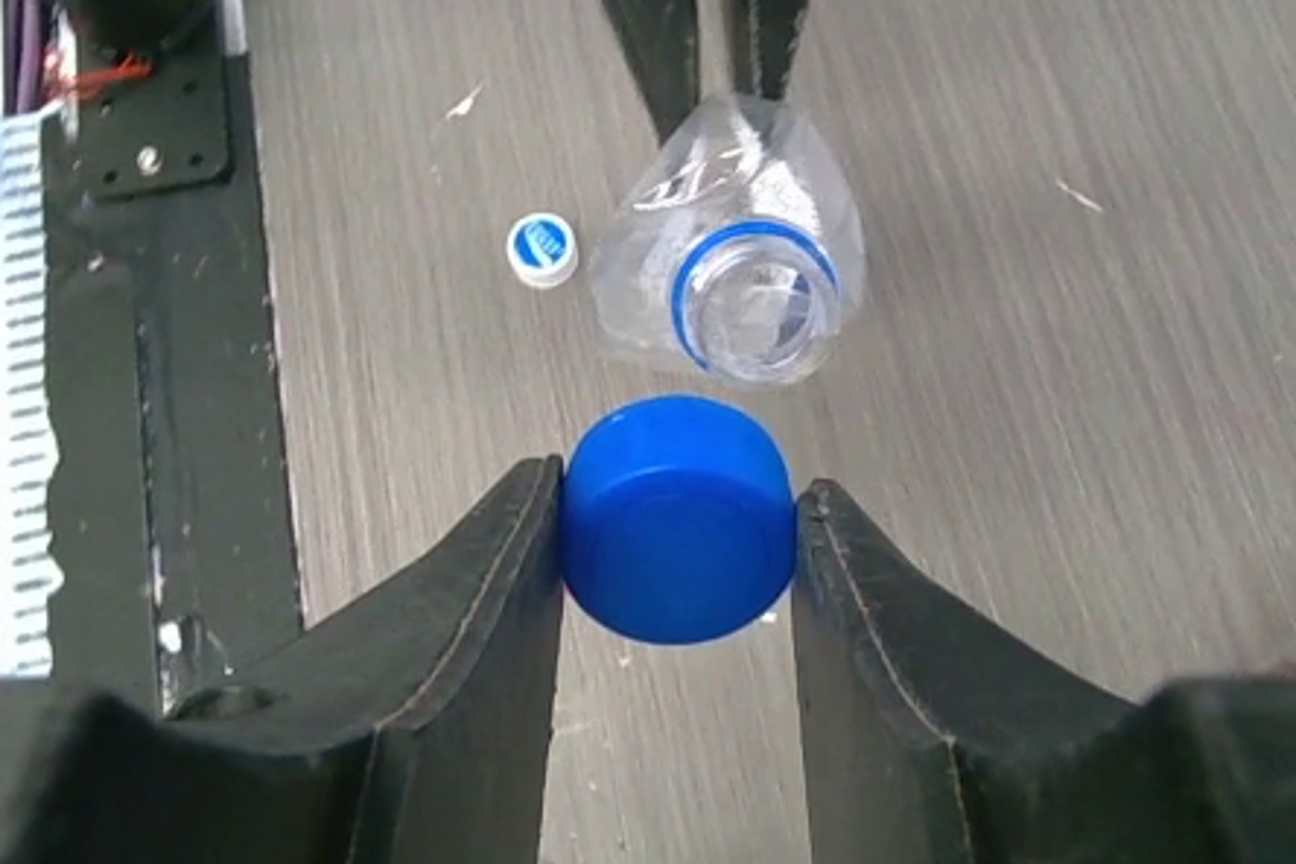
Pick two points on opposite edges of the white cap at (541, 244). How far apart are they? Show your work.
Real size: about 3.4 cm
Edge pixels: (541, 214), (541, 290)
Size in pixels = 290 - 214 = 76 px
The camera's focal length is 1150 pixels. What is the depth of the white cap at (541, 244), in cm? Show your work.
Distance = focal length * real size / size in pixels = 1150 * 3.4 / 76 = 51.4 cm
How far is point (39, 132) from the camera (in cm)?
54.3
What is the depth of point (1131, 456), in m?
0.49
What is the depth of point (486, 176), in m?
0.54
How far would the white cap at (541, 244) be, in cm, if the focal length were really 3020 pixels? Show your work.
Distance = focal length * real size / size in pixels = 3020 * 3.4 / 76 = 135.1 cm
